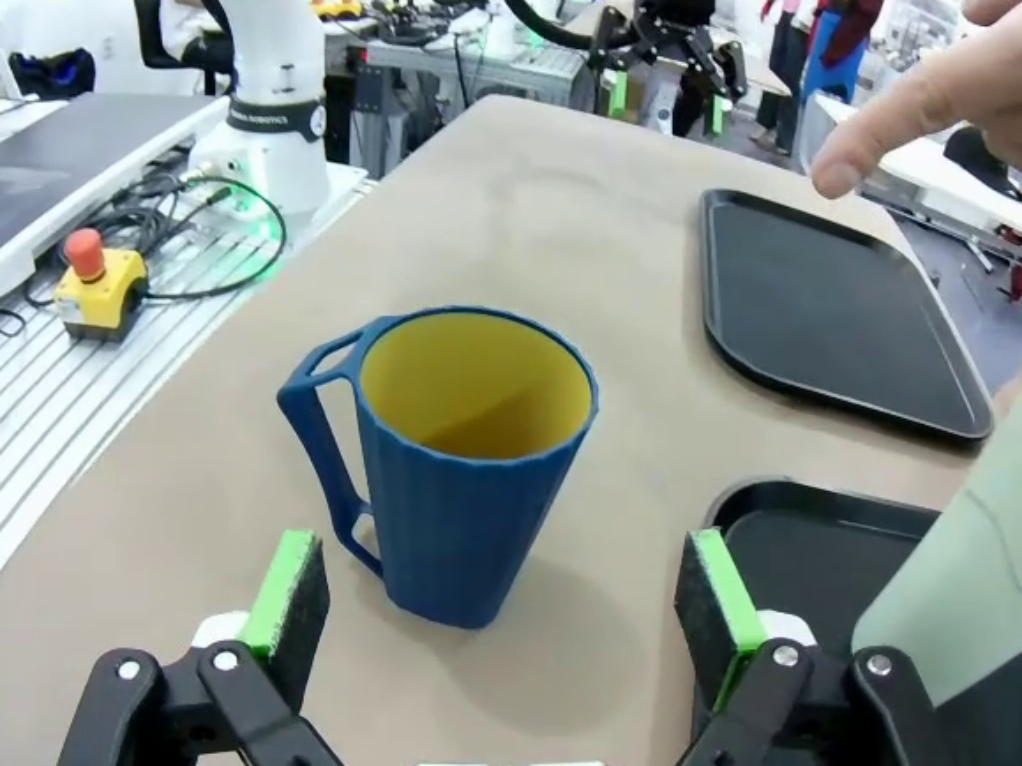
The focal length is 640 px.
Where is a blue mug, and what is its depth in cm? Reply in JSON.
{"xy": [473, 398], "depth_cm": 25.2}
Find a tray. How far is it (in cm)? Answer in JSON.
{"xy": [819, 311], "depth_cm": 51.0}
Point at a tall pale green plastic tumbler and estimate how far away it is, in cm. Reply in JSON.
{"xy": [992, 579], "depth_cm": 17.6}
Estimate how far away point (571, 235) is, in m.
0.545
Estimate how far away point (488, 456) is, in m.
0.269
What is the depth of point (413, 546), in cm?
21.2
